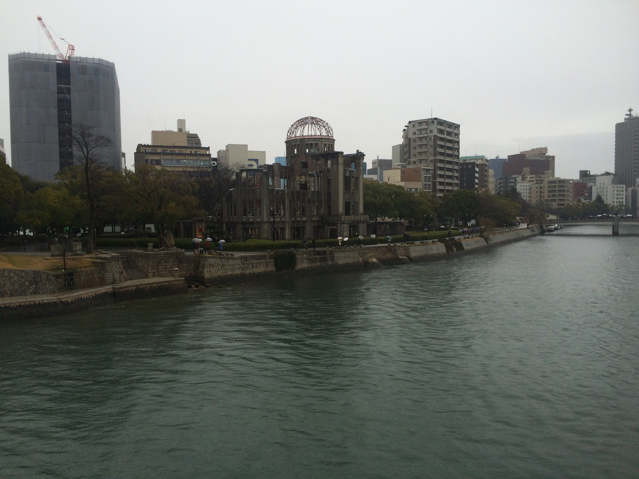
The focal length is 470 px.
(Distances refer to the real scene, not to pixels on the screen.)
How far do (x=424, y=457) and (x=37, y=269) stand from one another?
33241 millimetres

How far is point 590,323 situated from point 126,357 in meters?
30.8

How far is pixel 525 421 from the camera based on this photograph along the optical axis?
59.8ft

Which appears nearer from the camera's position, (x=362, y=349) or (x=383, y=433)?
(x=383, y=433)

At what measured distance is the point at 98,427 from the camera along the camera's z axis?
709 inches

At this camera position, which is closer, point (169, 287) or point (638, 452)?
point (638, 452)

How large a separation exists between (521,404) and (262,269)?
127ft

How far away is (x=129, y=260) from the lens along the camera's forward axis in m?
45.8

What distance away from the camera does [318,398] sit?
20.5 metres

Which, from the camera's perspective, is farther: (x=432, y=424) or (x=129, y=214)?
(x=129, y=214)

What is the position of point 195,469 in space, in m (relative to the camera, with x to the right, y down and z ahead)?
(-4.05, 7.50, 15.30)

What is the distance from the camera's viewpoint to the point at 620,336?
98.5 feet

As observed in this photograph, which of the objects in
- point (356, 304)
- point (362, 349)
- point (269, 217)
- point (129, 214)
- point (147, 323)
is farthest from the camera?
point (269, 217)

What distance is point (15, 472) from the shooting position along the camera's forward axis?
49.7 ft

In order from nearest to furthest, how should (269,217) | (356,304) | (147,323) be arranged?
(147,323) < (356,304) < (269,217)

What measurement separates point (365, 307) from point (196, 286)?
1833 centimetres

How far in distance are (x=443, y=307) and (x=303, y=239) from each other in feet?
132

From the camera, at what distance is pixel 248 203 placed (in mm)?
71125

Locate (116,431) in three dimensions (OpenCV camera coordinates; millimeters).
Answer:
(-7664, 7254, 17672)

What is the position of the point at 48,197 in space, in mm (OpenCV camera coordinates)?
(-28330, -4389, 49094)

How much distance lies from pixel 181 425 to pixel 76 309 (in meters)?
22.3

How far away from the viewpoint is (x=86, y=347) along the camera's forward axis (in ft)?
90.2

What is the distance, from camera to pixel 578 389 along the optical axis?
21.3 m
